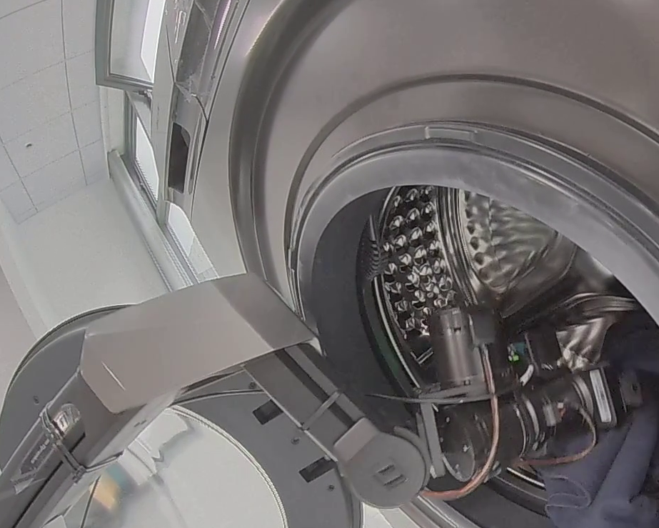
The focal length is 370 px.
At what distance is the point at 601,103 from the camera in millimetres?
81

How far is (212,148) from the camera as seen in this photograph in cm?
28.9

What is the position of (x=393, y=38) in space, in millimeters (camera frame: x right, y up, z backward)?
(18, 82, -129)

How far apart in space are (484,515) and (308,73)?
13.74 inches

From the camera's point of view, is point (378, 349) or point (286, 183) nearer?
point (286, 183)

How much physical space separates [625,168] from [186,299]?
0.764 feet

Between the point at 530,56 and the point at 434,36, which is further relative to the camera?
the point at 434,36

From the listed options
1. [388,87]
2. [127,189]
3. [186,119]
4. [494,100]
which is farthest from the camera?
[127,189]

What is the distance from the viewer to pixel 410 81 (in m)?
0.134

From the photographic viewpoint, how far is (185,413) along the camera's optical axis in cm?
34.3

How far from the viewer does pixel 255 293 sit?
255mm

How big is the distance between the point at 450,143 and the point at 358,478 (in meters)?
0.194

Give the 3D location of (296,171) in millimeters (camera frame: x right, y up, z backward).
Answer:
(-20, 53, -224)

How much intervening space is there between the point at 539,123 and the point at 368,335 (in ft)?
0.842

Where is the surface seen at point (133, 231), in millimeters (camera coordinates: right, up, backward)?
(-1766, 359, -3402)

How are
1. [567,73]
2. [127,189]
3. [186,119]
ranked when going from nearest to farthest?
1. [567,73]
2. [186,119]
3. [127,189]

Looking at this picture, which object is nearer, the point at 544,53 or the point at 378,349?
the point at 544,53

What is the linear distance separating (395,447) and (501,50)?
8.15 inches

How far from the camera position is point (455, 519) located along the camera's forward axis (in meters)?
0.269

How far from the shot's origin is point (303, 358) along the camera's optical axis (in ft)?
0.762

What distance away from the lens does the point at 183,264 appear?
137.43 inches

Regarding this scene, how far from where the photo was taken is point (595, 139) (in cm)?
8.7

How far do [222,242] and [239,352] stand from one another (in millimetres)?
184
